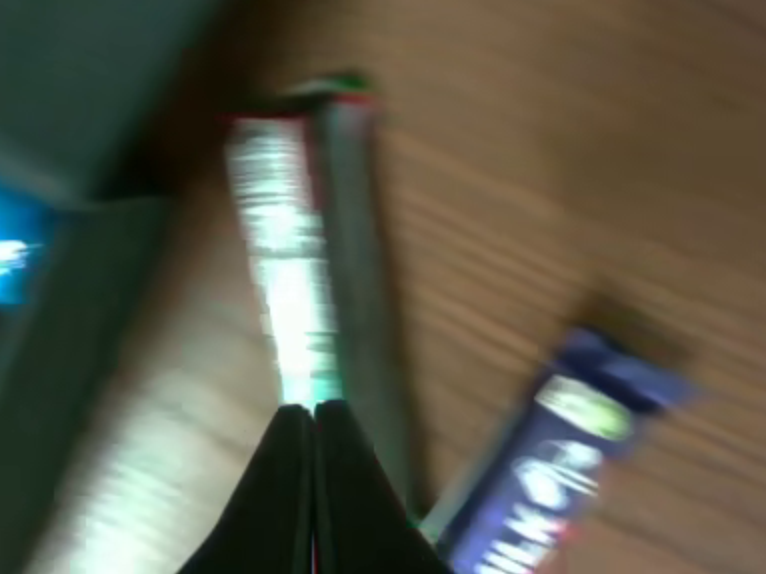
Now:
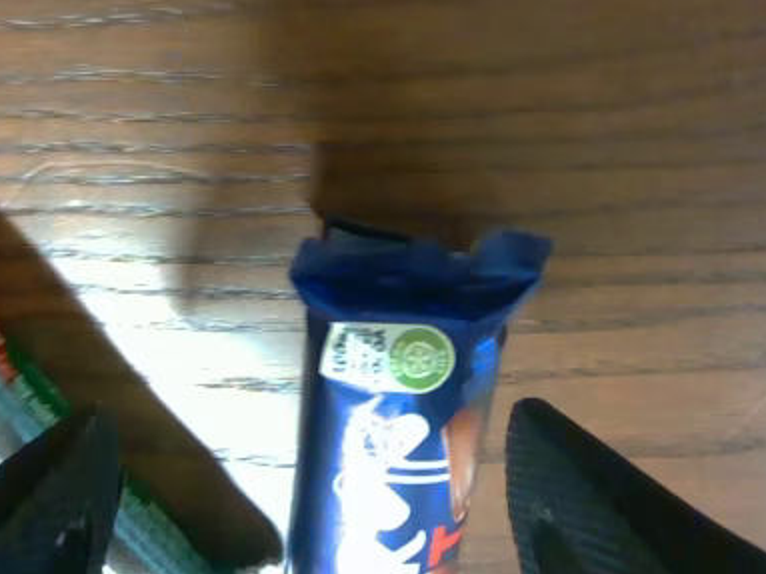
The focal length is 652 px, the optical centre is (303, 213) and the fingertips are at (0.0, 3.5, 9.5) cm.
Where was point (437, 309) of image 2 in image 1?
[624, 397]
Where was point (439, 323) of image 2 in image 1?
[623, 404]
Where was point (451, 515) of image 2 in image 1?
[583, 516]
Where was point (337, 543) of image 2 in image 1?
[503, 499]
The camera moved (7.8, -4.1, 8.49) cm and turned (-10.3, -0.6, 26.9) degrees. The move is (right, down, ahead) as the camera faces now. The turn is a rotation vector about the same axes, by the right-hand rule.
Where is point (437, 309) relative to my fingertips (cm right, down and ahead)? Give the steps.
Same point in image 1: (624, 397)
Lens distortion: small
Without the rotation = (624, 397) rotated by (10.3, 0.6, -26.9) degrees = (650, 117)
Disparity in x = 650 − 437 = 213 px
Pixels from centre = 650 − 303 = 347 px
Depth = (focal length × move right − pixels from centre × move ahead) / disparity = (652 × 7.8 − 347 × 8.49) / 213 = (5085.6 − 2946.03) / 213 = 2139.57 / 213 = 10.0 cm
Right of the camera = (x − centre x) × depth / focal length = (437 − 303) × 10.0 / 652 = 2.1 cm
Down from the camera = (y − centre y) × depth / focal length = (309 − 213) × 10.0 / 652 = 1.5 cm
From the fingertips = (right, down, depth) − fingertips = (2.1, 1.5, 10.0) − (0.0, 3.5, 9.5) = (2.1, -2.0, 0.5) cm
Would closing now pinch that exact spot? maybe
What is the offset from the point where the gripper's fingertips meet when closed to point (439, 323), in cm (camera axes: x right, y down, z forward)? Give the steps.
Same point in image 1: (623, 404)
Lens distortion: small
Without the rotation = (623, 404) rotated by (10.3, 0.6, -26.9) degrees = (651, 124)
Disparity in x = 651 − 439 = 212 px
Pixels from centre = 651 − 303 = 348 px
Depth = (focal length × move right − pixels from centre × move ahead) / disparity = (652 × 7.8 − 348 × 8.49) / 212 = (5085.6 − 2954.52) / 212 = 2131.08 / 212 = 10.1 cm
Right of the camera = (x − centre x) × depth / focal length = (439 − 303) × 10.1 / 652 = 2.1 cm
Down from the camera = (y − centre y) × depth / focal length = (323 − 213) × 10.1 / 652 = 1.7 cm
From the fingertips = (right, down, depth) − fingertips = (2.1, 1.7, 10.1) − (0.0, 3.5, 9.5) = (2.1, -1.8, 0.6) cm
Would closing now pinch that exact spot? maybe
